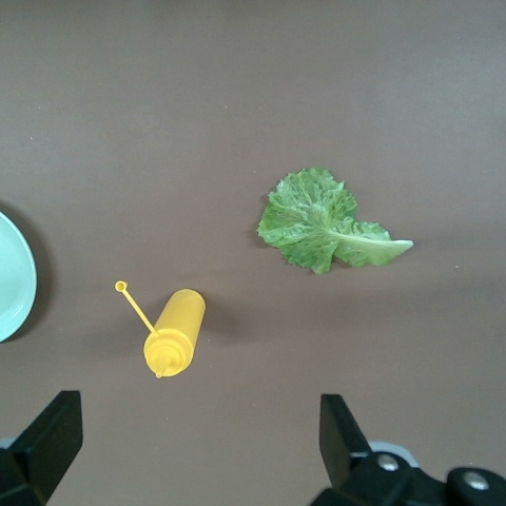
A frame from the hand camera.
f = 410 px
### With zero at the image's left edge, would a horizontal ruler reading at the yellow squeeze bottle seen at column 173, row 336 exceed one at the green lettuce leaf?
no

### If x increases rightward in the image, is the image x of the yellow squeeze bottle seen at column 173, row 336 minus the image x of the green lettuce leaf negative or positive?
negative

